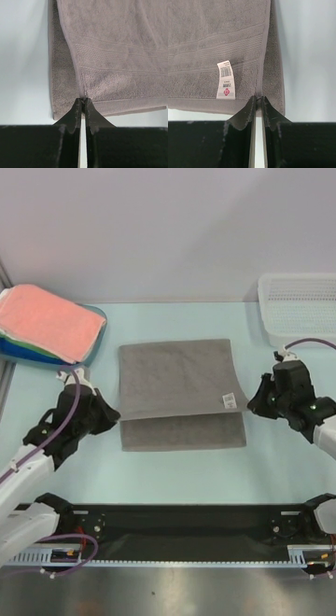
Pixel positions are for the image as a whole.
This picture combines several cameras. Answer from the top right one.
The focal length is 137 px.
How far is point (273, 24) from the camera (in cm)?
22.7
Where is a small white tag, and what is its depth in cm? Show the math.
Pixel: (225, 79)
Endpoints: (225, 61), (225, 99)
Span in the image = 99 − 61 = 38 px
Real span ≈ 5.7 cm
Distance = focal length × real span ÷ span in the image = 137 × 5.7 ÷ 38 = 20.6 cm
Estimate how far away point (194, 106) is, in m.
0.216
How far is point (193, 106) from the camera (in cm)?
21.7
